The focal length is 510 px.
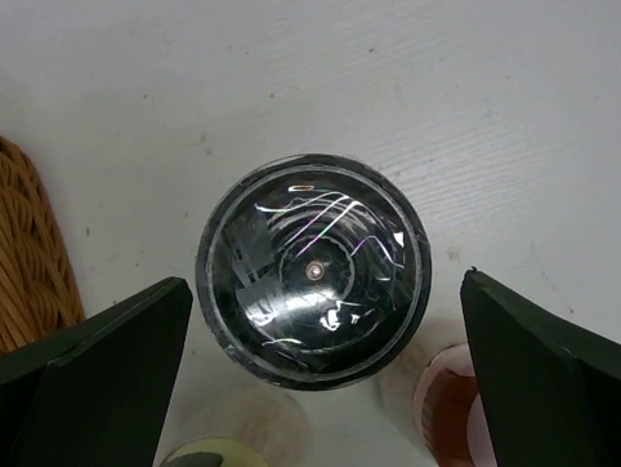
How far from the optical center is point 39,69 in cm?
28.6

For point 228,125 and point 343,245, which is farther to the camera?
point 228,125

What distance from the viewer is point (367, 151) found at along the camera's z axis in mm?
272

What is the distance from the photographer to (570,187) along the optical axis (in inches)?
10.37

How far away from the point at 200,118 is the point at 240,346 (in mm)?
174

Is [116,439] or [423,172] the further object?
[423,172]

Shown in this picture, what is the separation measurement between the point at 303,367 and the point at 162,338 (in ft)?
0.121

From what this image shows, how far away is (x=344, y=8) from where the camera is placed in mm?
283

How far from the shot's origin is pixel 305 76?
278mm

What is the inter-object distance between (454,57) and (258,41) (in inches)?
4.32

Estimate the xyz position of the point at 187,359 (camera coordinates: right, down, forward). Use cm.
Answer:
(-6.2, 6.4, 26.2)

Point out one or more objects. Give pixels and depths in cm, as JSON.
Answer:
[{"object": "pink cap", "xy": [461, 425], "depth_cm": 15.0}, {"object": "shiny silver-capped jar", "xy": [315, 272], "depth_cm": 13.7}]

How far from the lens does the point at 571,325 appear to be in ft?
0.319

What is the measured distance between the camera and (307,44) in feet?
0.921

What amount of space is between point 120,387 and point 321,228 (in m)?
0.062

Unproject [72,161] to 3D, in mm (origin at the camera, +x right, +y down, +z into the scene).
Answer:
(-128, -39, 278)

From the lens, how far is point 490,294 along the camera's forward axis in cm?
12.0

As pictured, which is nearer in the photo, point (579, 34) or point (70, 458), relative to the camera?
point (70, 458)
